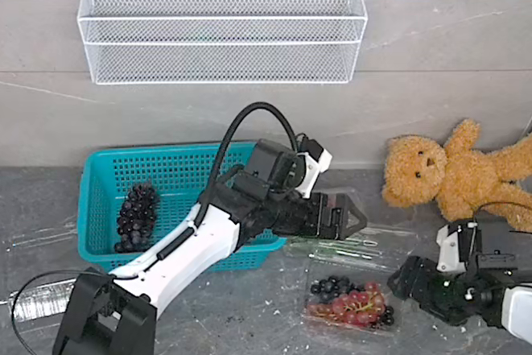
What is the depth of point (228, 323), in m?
1.00
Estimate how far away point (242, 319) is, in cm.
100.9
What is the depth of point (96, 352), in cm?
61.3
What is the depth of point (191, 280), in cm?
68.0
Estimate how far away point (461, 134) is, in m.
1.15
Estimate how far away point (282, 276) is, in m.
1.06
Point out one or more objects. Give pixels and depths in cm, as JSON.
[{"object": "white wire mesh shelf", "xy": [132, 38], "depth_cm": 90.0}]
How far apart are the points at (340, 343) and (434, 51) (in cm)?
54.9
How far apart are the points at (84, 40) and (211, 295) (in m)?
0.47
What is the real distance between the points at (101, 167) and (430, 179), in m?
0.62
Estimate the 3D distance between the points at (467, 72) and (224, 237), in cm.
66.1
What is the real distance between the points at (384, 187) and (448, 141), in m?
0.16
